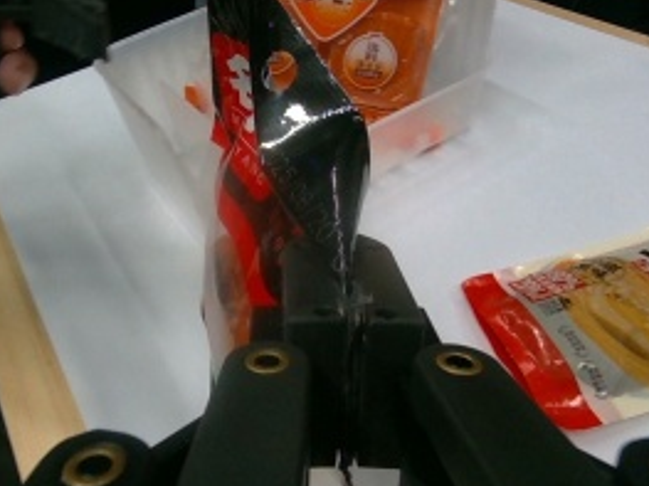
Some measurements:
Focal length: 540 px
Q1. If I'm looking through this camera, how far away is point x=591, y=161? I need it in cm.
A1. around 36.8 cm

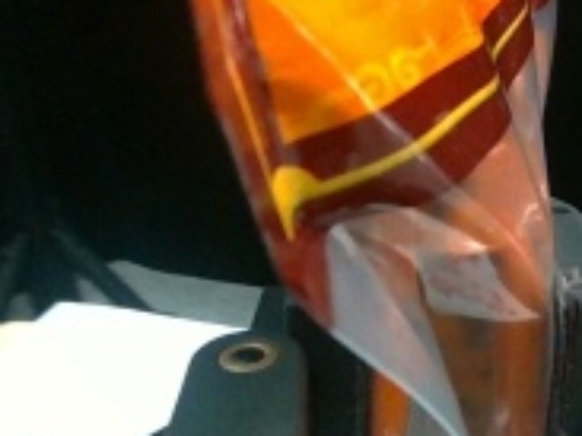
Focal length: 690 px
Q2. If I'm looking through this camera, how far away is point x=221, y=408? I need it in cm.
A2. around 6.5 cm

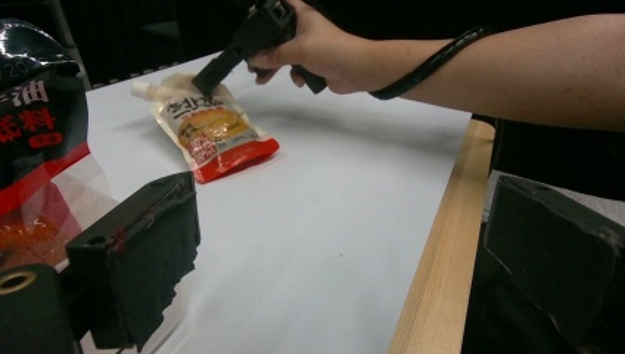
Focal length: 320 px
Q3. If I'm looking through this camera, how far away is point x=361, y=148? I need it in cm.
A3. around 37.2 cm

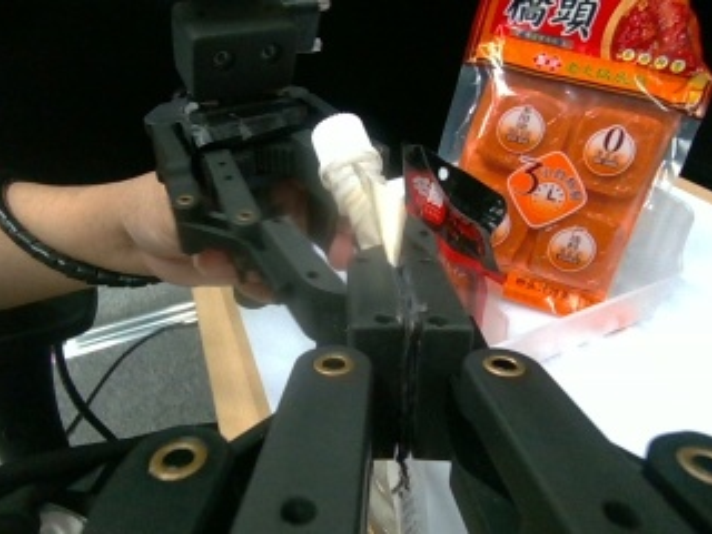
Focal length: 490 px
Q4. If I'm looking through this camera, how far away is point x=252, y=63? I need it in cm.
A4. around 19.4 cm

